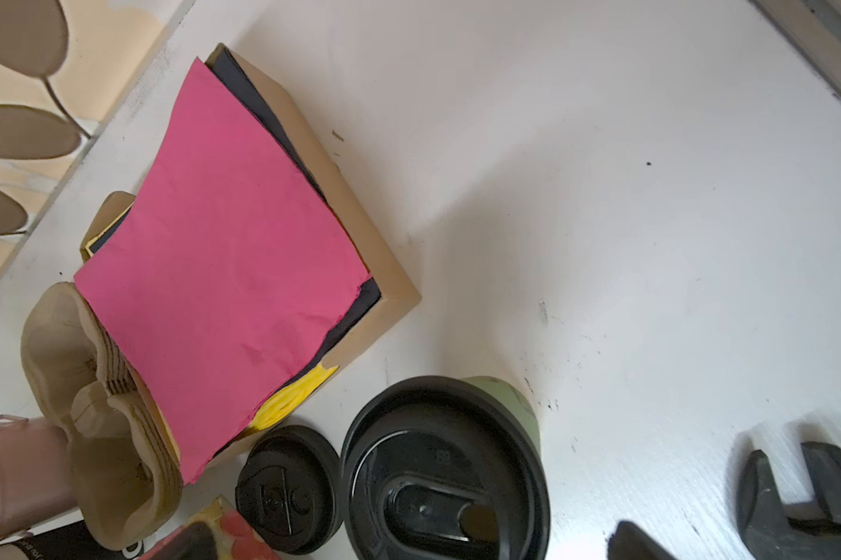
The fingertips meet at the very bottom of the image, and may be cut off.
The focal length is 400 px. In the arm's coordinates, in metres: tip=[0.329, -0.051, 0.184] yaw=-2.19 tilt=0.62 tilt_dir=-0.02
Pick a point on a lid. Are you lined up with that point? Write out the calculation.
Lid: at (444, 478)
Going straight down, the gripper lands at: (463, 471)
Offset right in the image ≈ -0.006 m
Offset up in the image ≈ -0.003 m
Image right, in the arm's axes = (cos(yaw), sin(yaw)) = (cos(-2.19), sin(-2.19)) = (-0.580, -0.814)
Image up, in the arm's axes = (-sin(yaw), cos(yaw)) = (0.814, -0.580)
Move = offset right * image right + offset up * image up = -0.006 * (-0.580, -0.814) + (-0.003) * (0.814, -0.580) = (0.001, 0.007) m
New position = tip + move = (0.329, -0.051) + (0.001, 0.007) = (0.330, -0.044) m
Length of the move = sqrt(0.001^2 + 0.007^2) = 0.007 m
Lined up (within 0.02 m)? 0.007 < 0.02, so yes
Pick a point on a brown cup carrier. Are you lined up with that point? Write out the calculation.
Brown cup carrier: at (117, 444)
Going straight down, the gripper lands at: (463, 471)
Offset right in the image ≈ -0.339 m
Offset up in the image ≈ -0.045 m (measured in the arm's xy plane; from this camera angle, the point appears above the landing spot)
Image right, in the arm's axes = (cos(yaw), sin(yaw)) = (cos(-2.19), sin(-2.19)) = (-0.580, -0.814)
Image up, in the arm's axes = (-sin(yaw), cos(yaw)) = (0.814, -0.580)
Move = offset right * image right + offset up * image up = -0.339 * (-0.580, -0.814) + (-0.045) * (0.814, -0.580) = (0.160, 0.302) m
New position = tip + move = (0.329, -0.051) + (0.160, 0.302) = (0.489, 0.251) m
Length of the move = sqrt(0.160^2 + 0.302^2) = 0.342 m
Lined up (within 0.02 m)? 0.342 >= 0.02, so no
